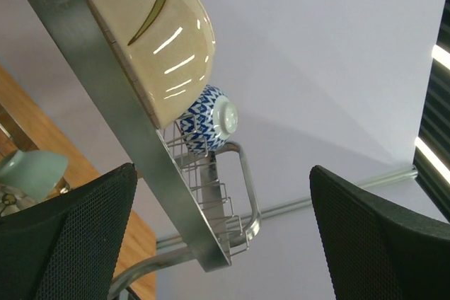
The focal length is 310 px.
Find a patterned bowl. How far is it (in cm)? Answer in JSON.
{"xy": [209, 119], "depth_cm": 44.4}
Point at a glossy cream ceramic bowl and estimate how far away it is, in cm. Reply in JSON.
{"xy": [147, 9], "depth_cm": 16.8}
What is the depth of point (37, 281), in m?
0.071
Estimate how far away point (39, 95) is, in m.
0.671
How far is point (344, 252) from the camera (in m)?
0.106
